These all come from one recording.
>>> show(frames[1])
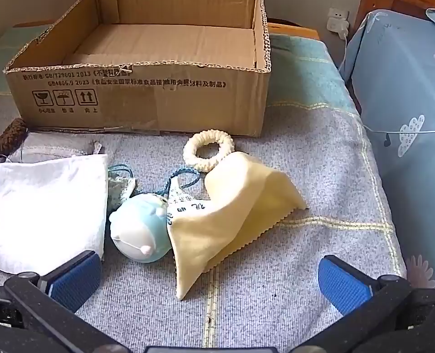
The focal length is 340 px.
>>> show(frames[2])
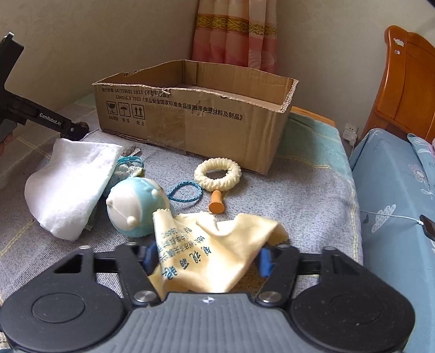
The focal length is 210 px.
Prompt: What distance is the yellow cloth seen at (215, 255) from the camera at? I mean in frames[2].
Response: 11.2 cm

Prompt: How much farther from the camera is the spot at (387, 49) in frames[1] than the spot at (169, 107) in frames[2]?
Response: 65.6 cm

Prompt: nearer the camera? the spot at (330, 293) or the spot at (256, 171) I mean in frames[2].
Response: the spot at (330, 293)

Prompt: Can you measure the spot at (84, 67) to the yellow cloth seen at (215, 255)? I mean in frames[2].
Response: 52.8 cm

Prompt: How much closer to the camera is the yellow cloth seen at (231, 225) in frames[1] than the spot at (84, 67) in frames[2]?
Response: 16.4 cm

